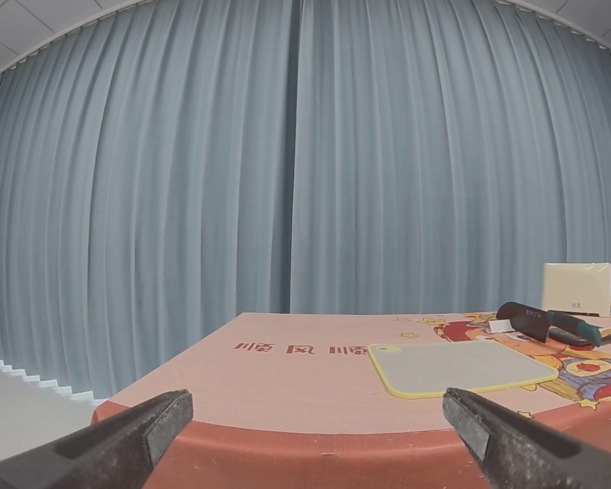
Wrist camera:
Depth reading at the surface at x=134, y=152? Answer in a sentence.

It's roughly 1.35 m from the lens.

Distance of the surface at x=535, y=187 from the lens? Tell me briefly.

Roughly 1.22 m from the viewpoint.

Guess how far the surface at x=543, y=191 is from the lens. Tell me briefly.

Looks like 1.21 m.

